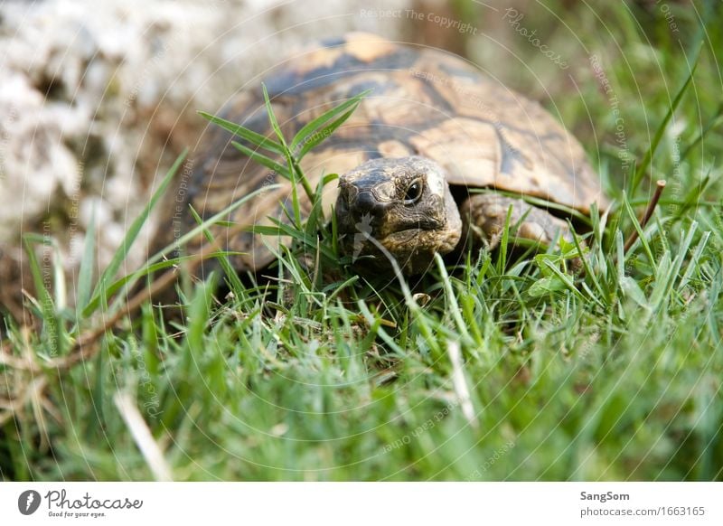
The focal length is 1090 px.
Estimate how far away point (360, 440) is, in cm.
26.8
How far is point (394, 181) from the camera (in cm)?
32.9
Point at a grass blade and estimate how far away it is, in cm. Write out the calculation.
Pixel: (136, 229)
Opposite edges: (93, 295), (185, 151)
Apparent span = sqrt((185 - 93)^2 + (295 - 151)^2) = 171 px
Actual span: about 5.0 cm
Distance = focal length * actual span / apparent span = 1090 * 5.0 / 171 = 31.9 cm
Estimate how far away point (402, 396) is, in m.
0.281
